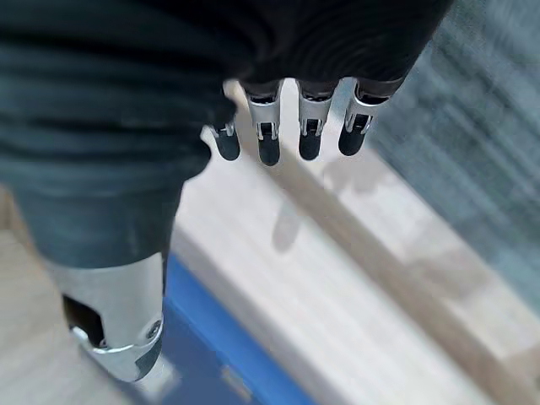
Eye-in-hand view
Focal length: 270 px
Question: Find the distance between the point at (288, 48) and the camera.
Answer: It's 0.065 m away.

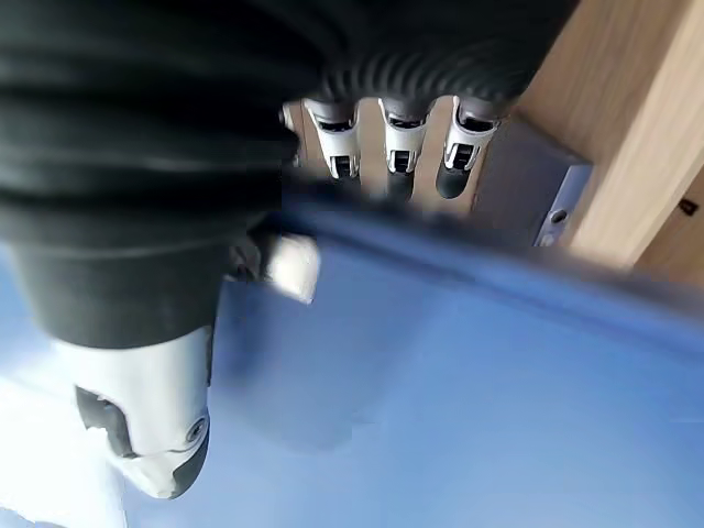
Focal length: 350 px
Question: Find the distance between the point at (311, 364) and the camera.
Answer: It's 0.127 m away.

